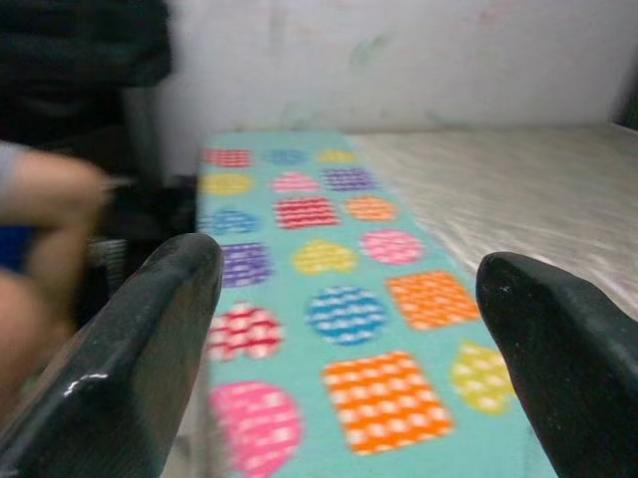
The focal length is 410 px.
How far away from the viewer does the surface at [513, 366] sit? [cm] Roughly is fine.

About 9 cm

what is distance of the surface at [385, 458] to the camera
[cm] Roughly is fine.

About 45 cm

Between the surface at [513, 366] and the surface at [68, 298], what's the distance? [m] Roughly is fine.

About 1.01 m

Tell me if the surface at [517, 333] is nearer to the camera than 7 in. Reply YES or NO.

YES

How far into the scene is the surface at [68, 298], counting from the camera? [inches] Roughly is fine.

About 35 in

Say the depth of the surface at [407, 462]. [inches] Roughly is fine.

About 18 in

